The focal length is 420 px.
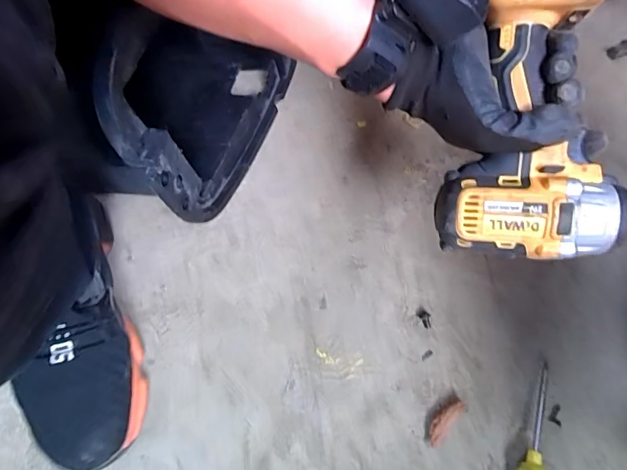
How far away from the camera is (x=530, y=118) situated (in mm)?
270

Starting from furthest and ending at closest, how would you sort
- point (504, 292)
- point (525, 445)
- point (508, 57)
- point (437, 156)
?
point (437, 156)
point (504, 292)
point (525, 445)
point (508, 57)

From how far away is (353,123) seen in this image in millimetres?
532

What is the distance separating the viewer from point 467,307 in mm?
455

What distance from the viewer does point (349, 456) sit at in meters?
0.402

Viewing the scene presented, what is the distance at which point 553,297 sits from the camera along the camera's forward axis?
0.462 metres

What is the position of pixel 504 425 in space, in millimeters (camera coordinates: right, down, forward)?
(187, 187, 413)

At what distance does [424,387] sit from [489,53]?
30.8 cm

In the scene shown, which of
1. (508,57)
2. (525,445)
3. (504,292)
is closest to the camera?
(508,57)

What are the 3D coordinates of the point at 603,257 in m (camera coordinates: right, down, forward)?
(0.328, 0.026, 0.477)

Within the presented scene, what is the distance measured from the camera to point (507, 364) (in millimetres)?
435

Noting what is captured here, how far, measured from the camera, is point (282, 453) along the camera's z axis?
0.400 m

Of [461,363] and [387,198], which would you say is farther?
[387,198]

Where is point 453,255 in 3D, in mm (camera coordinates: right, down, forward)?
(158, 23, 476)

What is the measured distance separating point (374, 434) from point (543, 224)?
0.839 ft

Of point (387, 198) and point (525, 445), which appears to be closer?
point (525, 445)

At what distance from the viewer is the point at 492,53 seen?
0.960ft

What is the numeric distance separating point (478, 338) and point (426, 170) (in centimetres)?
20.3

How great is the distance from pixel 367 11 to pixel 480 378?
0.359 metres

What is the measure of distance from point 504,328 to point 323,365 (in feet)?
0.644

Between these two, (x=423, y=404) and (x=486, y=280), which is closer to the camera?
(x=423, y=404)

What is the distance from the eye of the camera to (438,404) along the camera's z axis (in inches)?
16.42

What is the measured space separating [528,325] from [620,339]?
0.322ft
